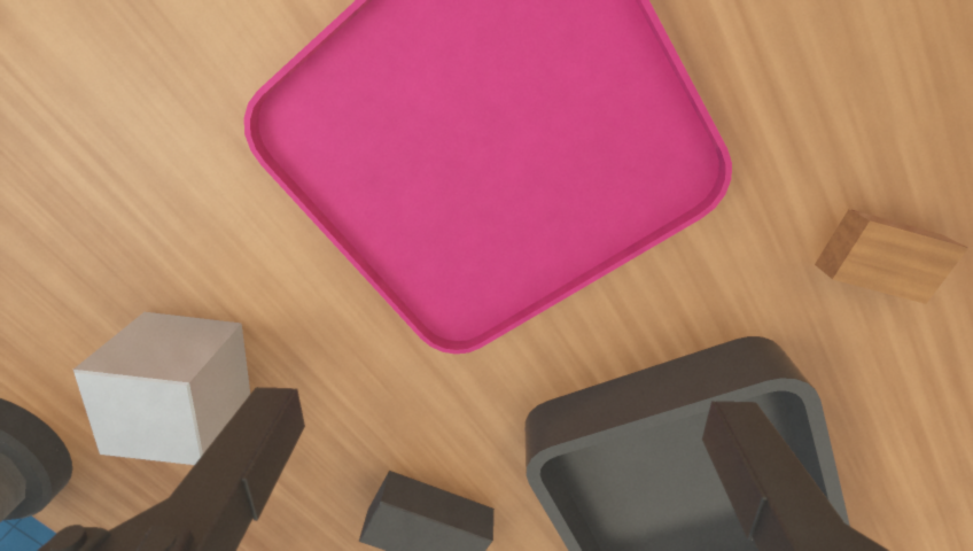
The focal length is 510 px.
Q1. Does the tray at [669, 460] lie left or right of the jaws?
A. right
B. left
A1. A

Q2. Which horizontal and vertical shift centers the end effector on the box at [425, 519]?
A. right 4.4 cm and down 18.0 cm
B. right 4.4 cm and up 18.0 cm
C. left 4.4 cm and down 18.0 cm
D. left 4.4 cm and up 18.0 cm
A2. C

Q3. Should the hand be moved left or right to match up with the cube at [164, 387]?
A. right
B. left
A3. B

Q4. How far is the tray at [669, 460] displaced vertically from the end effector's aim, in the end effector frame?
A. up 14.9 cm
B. down 14.9 cm
A4. B

